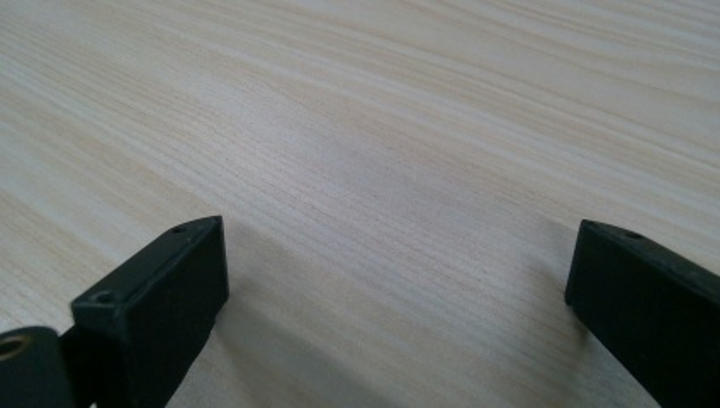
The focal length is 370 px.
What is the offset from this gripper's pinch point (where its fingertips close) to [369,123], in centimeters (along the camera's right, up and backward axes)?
(-0.5, 3.4, -1.4)

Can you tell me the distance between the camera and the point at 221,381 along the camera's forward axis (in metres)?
0.091

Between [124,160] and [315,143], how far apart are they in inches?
2.45

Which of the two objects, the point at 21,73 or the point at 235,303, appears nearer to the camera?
the point at 235,303

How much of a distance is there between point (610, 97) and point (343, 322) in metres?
0.121

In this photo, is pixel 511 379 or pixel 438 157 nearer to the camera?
pixel 511 379

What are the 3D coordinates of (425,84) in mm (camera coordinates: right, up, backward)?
(24, 44, -134)

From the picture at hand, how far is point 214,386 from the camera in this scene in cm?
9.0

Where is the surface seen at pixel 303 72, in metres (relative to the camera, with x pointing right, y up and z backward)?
(-0.021, 0.049, -0.137)

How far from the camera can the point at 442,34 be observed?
0.146 metres

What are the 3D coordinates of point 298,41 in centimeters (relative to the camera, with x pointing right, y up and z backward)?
(-2.4, 6.4, -14.5)

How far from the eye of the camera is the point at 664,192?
0.113 meters

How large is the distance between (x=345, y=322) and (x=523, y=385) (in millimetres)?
46

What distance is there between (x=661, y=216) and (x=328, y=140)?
0.105 meters

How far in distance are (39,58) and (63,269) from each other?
0.301 feet

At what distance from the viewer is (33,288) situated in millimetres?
101

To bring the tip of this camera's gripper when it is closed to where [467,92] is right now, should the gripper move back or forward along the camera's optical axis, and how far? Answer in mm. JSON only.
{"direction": "forward", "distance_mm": 20}

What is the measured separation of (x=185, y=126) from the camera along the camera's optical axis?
126mm

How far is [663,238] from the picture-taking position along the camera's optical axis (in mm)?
107

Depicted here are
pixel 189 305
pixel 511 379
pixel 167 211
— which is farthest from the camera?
pixel 167 211

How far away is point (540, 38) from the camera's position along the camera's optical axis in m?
0.145

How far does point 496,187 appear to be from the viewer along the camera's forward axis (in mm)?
115

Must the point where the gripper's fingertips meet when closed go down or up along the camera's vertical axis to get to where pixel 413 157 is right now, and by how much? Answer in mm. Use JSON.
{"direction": "up", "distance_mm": 22}

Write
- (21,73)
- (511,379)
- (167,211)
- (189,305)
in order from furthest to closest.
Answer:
(21,73)
(167,211)
(511,379)
(189,305)

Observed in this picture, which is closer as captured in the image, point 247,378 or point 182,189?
point 247,378

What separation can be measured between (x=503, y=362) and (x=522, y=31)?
12.5 cm

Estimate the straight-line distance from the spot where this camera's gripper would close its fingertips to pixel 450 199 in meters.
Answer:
0.021
